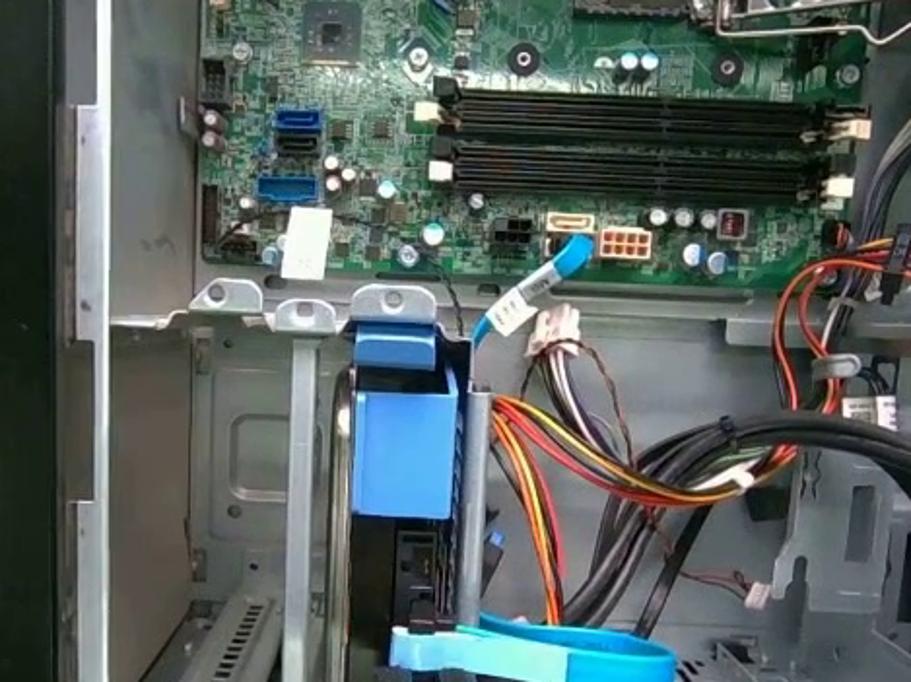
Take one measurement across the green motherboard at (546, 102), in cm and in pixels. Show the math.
Real size: about 22.6 cm
Edge pixels: (201, 93), (826, 111)
Apparent size = sqrt((826 - 201)^2 + (111 - 93)^2) = 625 px
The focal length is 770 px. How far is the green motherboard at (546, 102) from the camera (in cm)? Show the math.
Depth = focal length * real size / apparent size = 770 * 22.6 / 625 = 27.8 cm
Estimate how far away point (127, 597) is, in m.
0.237
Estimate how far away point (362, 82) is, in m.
0.287
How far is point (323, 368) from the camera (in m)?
0.167
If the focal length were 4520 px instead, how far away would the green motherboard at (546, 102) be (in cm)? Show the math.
Depth = focal length * real size / apparent size = 4520 * 22.6 / 625 = 163.4 cm
